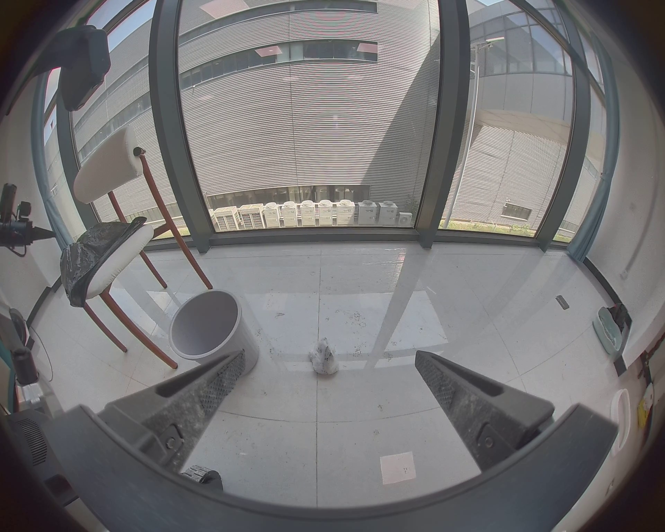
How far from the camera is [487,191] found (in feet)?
3.114

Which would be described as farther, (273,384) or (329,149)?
(329,149)

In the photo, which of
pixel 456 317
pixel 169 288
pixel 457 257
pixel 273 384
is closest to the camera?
pixel 273 384

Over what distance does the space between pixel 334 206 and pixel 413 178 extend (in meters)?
0.509

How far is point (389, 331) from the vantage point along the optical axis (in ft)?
2.123

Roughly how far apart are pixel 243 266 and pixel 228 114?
85.4 centimetres

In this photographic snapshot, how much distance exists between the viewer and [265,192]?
3.245 feet

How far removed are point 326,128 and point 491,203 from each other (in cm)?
123.2

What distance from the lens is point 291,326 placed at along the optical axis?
0.671 meters

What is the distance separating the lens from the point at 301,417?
42.8cm

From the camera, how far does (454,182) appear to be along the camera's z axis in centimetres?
93.0

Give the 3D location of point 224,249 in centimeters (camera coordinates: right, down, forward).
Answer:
(-71.9, -12.0, 107.0)

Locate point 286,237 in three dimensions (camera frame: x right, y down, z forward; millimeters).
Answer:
(-288, -190, 1084)

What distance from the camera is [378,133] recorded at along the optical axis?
31.34 inches

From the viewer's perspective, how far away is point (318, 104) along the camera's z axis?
2.295 ft

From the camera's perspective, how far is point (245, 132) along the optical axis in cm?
76.5

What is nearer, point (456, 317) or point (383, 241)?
point (456, 317)

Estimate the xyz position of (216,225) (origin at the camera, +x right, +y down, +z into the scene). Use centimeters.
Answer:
(-82.0, -29.2, 110.5)

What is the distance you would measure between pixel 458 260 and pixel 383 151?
0.777m

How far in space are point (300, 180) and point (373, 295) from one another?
74.2 cm

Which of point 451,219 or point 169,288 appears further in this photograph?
point 451,219

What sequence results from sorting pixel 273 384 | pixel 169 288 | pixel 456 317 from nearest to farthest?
pixel 273 384 → pixel 456 317 → pixel 169 288

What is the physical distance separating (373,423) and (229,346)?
18.02 inches
